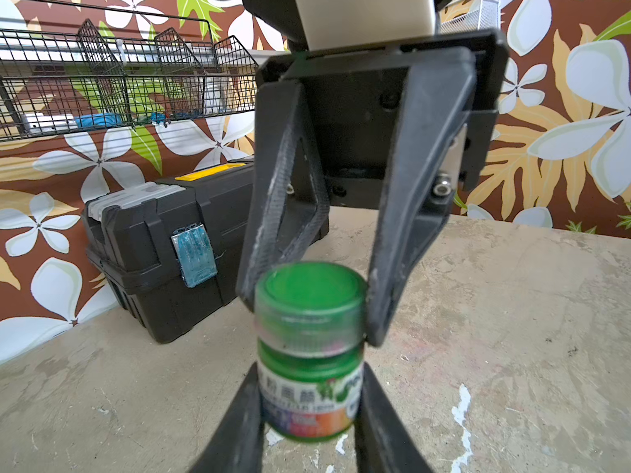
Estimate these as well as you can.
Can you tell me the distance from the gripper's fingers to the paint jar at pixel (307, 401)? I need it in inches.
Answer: 1.1 inches
